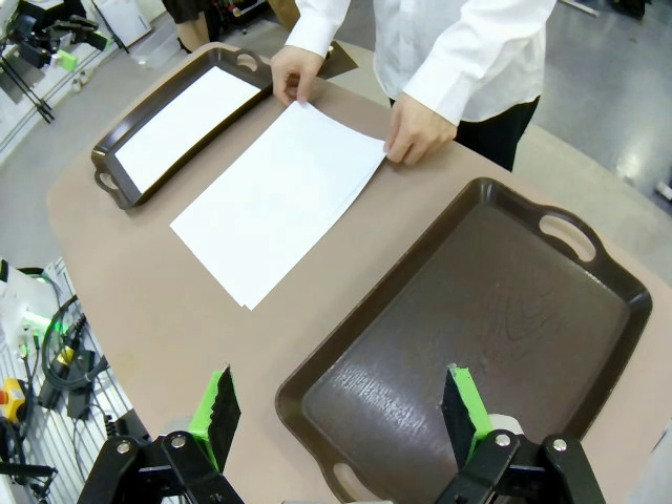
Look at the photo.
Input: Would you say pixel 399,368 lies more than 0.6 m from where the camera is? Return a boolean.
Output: false
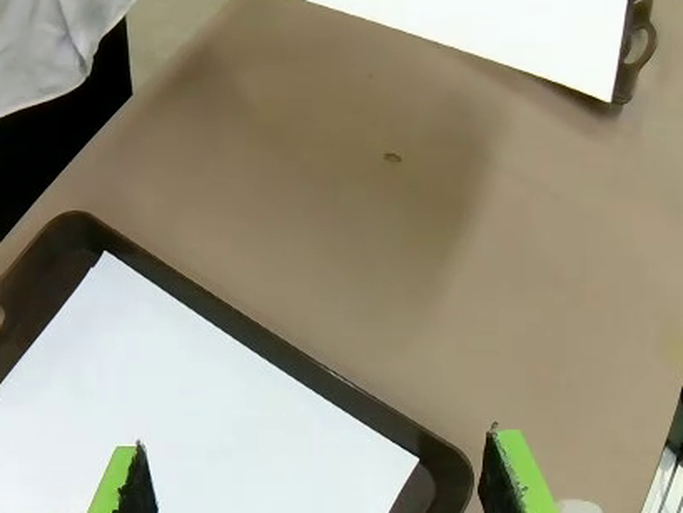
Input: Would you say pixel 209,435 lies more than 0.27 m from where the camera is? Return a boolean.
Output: true
